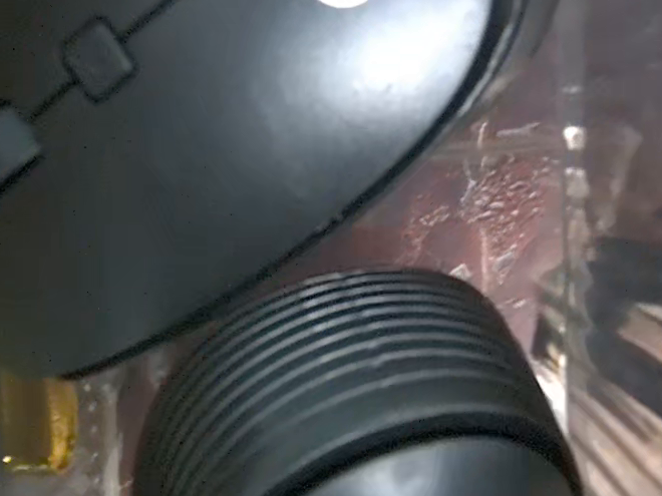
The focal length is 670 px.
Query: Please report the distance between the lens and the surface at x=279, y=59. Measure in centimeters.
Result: roughly 6.8 centimetres
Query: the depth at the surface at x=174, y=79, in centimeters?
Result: roughly 7.0 centimetres
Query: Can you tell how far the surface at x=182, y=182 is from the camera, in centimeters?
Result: roughly 7.2 centimetres
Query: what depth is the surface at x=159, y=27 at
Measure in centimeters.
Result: roughly 6.9 centimetres
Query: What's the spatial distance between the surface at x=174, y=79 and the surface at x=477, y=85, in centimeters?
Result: roughly 3.1 centimetres
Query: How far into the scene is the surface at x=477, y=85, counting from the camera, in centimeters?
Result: roughly 6.9 centimetres
